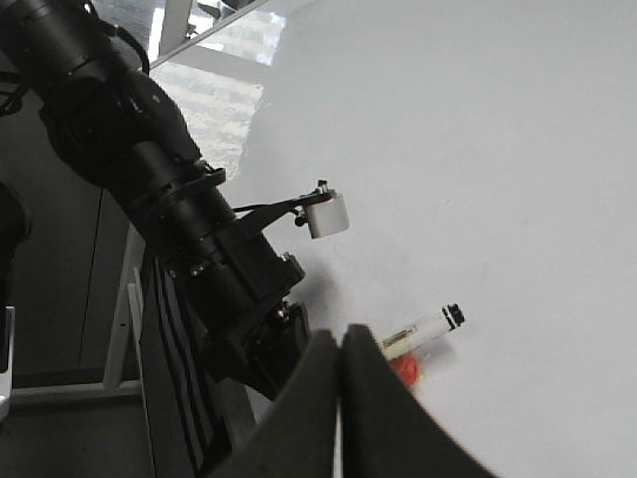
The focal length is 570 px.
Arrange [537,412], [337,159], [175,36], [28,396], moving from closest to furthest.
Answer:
[537,412] → [337,159] → [175,36] → [28,396]

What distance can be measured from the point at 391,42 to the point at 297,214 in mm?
325

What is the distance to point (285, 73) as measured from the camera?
698 mm

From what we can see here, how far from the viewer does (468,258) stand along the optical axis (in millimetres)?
420

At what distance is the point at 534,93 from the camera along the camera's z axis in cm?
47.8

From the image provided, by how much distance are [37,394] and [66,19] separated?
1.190 m

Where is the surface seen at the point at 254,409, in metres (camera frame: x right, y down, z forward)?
(-0.045, 0.120, 0.415)

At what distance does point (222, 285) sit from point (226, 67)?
51.6 cm

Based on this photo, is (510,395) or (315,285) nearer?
(510,395)

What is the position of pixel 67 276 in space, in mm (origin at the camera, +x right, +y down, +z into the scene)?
(-502, 74, 1188)

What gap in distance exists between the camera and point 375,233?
47.8 centimetres

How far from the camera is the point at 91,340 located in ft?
4.266

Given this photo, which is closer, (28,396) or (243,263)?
(243,263)

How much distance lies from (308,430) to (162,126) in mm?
300

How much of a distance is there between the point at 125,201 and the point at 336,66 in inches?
14.69

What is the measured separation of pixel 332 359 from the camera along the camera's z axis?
3.80 inches

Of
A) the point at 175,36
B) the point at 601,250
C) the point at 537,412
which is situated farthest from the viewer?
the point at 175,36

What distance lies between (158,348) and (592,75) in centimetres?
66.8

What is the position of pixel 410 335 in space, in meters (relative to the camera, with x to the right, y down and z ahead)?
(0.062, 0.065, 0.388)

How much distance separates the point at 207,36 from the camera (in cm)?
86.3

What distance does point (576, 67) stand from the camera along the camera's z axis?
470 millimetres

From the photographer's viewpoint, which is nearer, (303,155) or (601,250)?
(601,250)

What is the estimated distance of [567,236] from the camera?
39.4 cm
